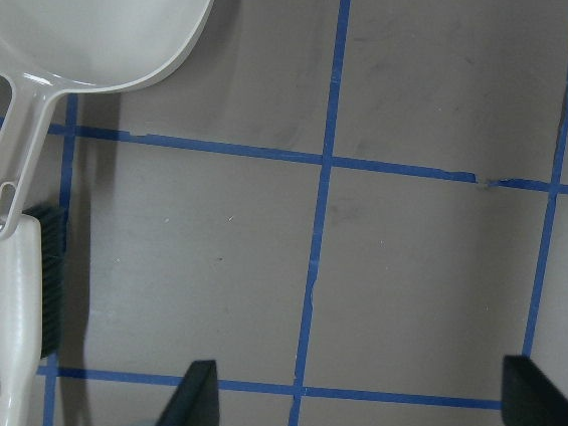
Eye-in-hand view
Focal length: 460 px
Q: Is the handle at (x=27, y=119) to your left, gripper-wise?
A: Yes
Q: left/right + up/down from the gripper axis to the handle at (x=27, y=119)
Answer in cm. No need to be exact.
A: 25 cm left, 10 cm up
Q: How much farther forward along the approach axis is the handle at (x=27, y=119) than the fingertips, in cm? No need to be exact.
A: 22 cm
